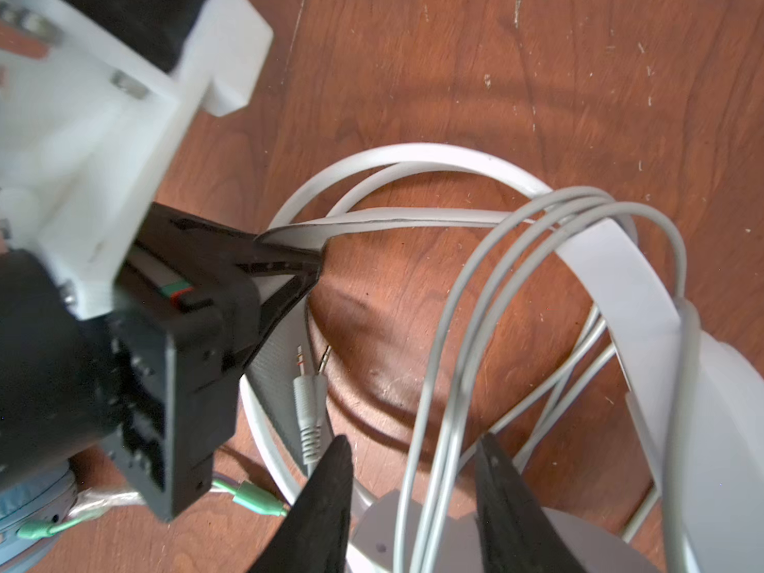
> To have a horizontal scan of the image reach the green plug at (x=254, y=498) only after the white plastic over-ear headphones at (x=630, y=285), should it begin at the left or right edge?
right
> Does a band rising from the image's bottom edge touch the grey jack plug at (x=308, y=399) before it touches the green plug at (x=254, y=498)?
no
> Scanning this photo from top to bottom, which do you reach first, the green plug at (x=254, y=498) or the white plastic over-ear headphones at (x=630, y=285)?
the white plastic over-ear headphones
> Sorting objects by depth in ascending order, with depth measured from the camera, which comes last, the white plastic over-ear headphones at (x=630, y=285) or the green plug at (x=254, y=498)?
the green plug
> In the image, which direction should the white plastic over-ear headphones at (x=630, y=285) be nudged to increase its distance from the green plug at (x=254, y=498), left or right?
right
